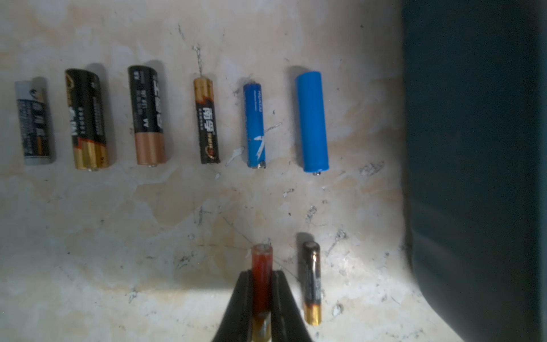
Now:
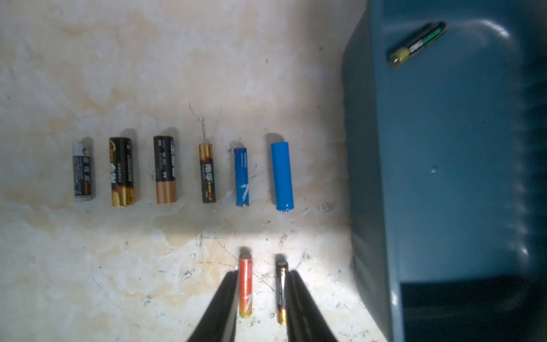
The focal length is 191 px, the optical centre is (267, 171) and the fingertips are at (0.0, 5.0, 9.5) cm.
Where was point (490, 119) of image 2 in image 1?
out of view
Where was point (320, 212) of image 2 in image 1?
[362, 176]
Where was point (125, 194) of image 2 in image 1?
[93, 152]
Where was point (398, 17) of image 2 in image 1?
out of view
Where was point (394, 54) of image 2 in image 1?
out of view
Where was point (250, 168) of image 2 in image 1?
[266, 115]
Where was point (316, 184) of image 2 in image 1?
[357, 138]
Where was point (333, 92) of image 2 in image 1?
[383, 4]
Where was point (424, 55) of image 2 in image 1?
out of view
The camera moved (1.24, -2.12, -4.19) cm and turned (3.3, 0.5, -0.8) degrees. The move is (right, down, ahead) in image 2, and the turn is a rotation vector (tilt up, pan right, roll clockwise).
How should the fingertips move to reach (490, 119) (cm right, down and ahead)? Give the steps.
In image 1: out of view, so can't triangulate
Depth ≈ 15.4 cm
Right of the camera ≈ 18.1 cm
Down from the camera ≈ -4.0 cm
Offset = (right, down, depth) - fingertips = (18.1, -4.0, 15.4) - (0.0, 5.0, 9.5) = (18.1, -9.0, 5.9) cm
Between the fingers? no
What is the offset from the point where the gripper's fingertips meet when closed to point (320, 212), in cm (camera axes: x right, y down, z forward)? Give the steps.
In image 1: (362, 176)
Lens distortion: small
With the camera's turn undone = (362, 176) rotated by (-3.3, -0.5, 0.8) degrees = (360, 188)
Disparity in x = 360 - 320 = 40 px
Pixels from centre = 360 - 267 = 93 px
Depth = (focal length · move right - pixels from centre · move ahead) / disparity = (191 · 1.24 - 93 · (-4.19)) / 40 = (236.84 - (-389.67)) / 40 = 626.51 / 40 = 15.7 cm
Right of the camera ≈ 4.4 cm
Down from the camera ≈ 3.1 cm
Offset = (right, down, depth) - fingertips = (4.4, 3.1, 15.7) - (0.0, 5.0, 9.5) = (4.4, -1.9, 6.2) cm
Between the fingers? no
